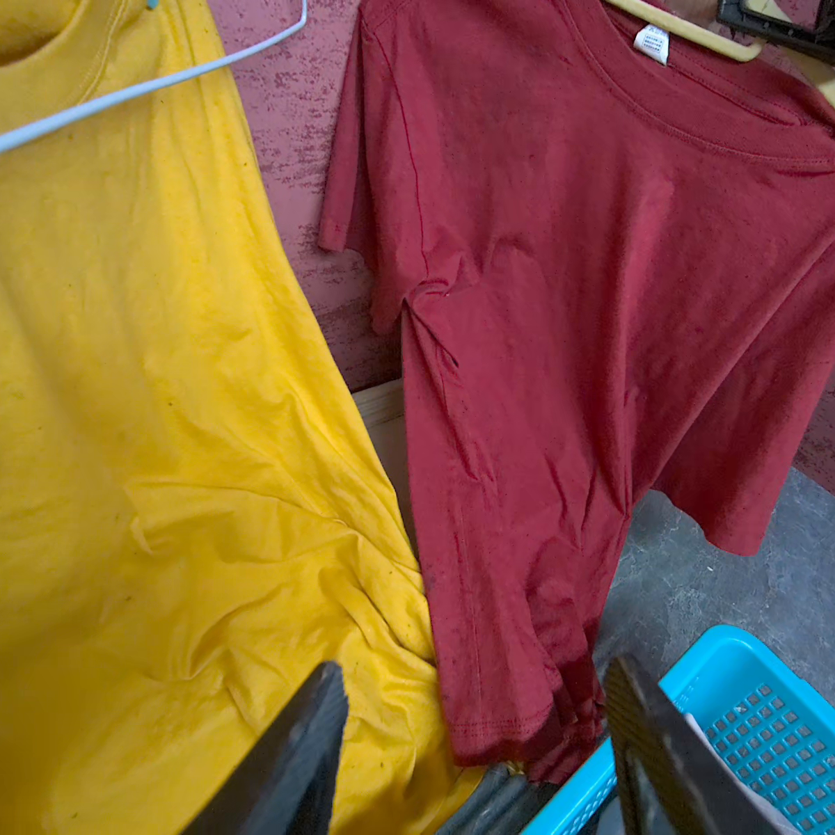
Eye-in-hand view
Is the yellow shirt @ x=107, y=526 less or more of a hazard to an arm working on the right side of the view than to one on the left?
less
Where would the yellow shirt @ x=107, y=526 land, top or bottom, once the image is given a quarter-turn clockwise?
top
